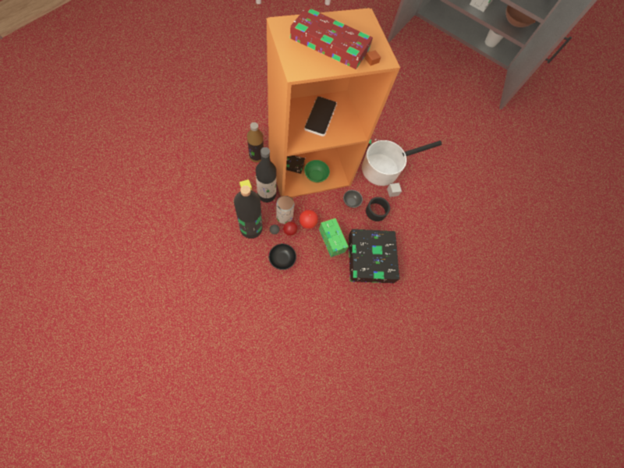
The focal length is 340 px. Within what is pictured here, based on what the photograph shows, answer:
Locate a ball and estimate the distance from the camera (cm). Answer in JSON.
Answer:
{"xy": [290, 228], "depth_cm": 130.3}

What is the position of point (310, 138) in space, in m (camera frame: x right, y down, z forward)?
(-0.004, -0.324, 1.153)

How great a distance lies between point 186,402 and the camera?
43.21 inches

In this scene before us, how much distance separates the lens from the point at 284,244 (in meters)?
1.31

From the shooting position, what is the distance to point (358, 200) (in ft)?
4.70

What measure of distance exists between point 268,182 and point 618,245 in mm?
1546

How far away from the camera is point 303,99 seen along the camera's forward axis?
121.4 cm

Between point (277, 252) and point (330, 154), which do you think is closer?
point (277, 252)

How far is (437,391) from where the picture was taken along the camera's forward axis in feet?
3.91

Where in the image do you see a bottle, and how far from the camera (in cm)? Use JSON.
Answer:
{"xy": [266, 177], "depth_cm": 121.8}

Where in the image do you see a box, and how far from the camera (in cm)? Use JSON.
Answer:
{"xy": [373, 256], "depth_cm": 128.6}

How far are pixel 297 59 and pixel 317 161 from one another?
59.1cm

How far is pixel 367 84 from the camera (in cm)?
107.8

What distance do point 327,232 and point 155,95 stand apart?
3.316 ft

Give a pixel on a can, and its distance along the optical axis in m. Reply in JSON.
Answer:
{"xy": [285, 209], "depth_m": 1.257}

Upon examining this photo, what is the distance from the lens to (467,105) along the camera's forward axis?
171.6 cm

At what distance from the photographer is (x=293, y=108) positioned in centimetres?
119.4

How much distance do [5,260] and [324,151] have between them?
1.26 m

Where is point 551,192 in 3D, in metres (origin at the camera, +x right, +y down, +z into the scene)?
(1.106, -0.192, 1.568)

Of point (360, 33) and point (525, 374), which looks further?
point (525, 374)

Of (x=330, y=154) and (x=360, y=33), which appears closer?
(x=360, y=33)
